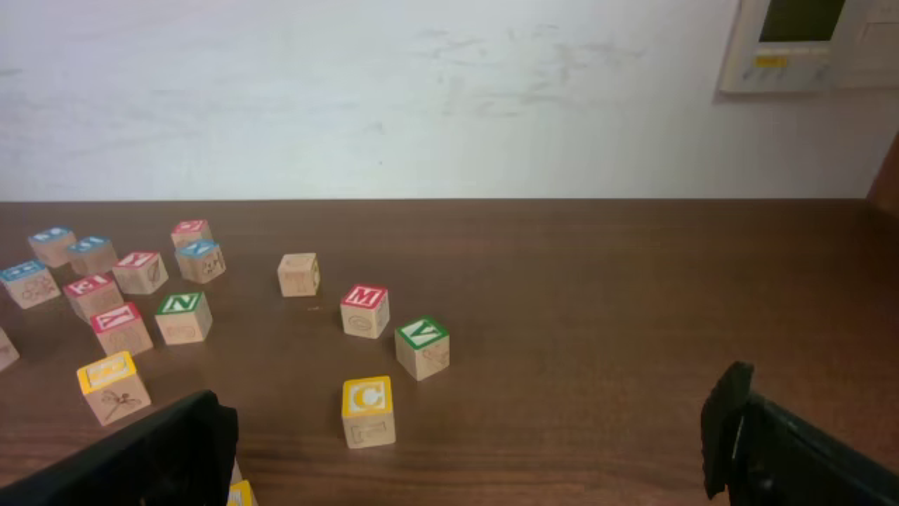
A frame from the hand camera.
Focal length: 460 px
From the lens, the wooden cube at 114,391 is about 0.300 metres away.
The width of the block at 370,429 is 0.030 metres.
The true length of the block at 370,429, not its pixel size, is 0.041 metres.
The wooden cube at 114,391 lies at a distance from the block at 370,429 of about 0.175 metres.
In camera coordinates, the block at 370,429 has a depth of 0.281 metres.
